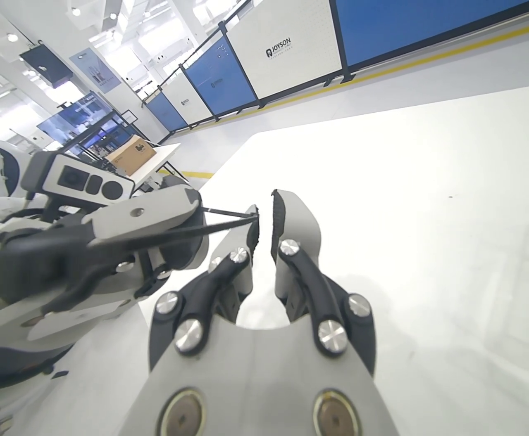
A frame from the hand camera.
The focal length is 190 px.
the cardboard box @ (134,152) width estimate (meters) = 0.29
